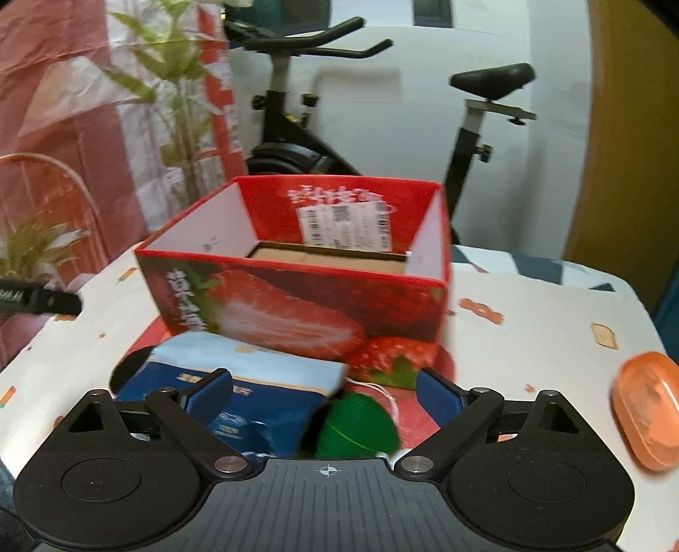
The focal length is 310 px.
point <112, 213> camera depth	53 centimeters.
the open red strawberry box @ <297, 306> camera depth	26 centimeters.
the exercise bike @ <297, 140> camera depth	91 centimeters.
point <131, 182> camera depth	55 centimeters.
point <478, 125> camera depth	69 centimeters.
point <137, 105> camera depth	49 centimeters.
